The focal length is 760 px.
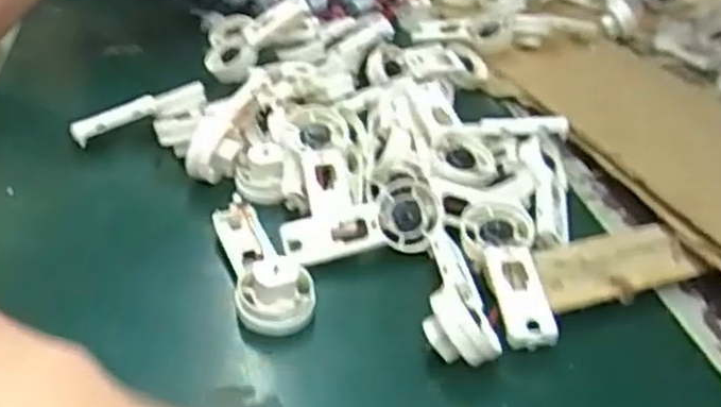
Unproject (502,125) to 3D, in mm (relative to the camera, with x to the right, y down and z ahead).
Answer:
(94, -51, 502)

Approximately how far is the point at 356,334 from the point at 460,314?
0.064m

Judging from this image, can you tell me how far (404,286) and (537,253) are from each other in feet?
0.251

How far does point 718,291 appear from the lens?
414 millimetres

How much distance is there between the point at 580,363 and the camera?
36.5 cm

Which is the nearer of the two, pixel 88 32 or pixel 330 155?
pixel 330 155

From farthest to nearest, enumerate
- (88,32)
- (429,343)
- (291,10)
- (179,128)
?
(88,32)
(291,10)
(179,128)
(429,343)

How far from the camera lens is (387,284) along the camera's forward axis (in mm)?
421

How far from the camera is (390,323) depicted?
39.5 centimetres

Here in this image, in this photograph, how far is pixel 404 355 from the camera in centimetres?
37.7

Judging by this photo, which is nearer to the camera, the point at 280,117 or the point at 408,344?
the point at 408,344

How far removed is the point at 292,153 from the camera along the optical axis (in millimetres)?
463

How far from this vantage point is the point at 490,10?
26.48 inches

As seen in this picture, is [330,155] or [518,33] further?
[518,33]

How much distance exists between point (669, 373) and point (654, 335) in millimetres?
26

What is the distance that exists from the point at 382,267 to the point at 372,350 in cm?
6.0

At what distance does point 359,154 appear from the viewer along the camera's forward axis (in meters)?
0.498

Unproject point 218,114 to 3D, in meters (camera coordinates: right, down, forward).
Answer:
(-0.092, -0.058, 0.495)

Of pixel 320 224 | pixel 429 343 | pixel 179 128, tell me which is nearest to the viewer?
pixel 429 343

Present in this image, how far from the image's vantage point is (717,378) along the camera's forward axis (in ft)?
1.218

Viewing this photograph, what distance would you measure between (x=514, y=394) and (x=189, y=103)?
11.63 inches

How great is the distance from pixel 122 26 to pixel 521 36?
0.387 metres

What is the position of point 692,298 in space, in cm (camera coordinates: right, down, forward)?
(18.2, 5.2, 41.5)
